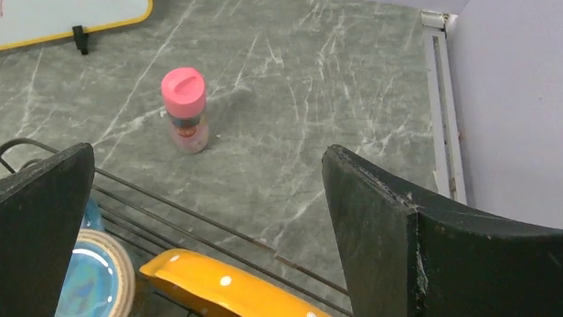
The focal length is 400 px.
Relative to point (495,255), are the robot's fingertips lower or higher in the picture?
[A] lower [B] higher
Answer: B
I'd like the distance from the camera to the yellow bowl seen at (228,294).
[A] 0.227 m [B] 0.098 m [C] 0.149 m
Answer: A
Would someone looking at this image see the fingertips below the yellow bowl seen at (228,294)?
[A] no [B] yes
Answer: A
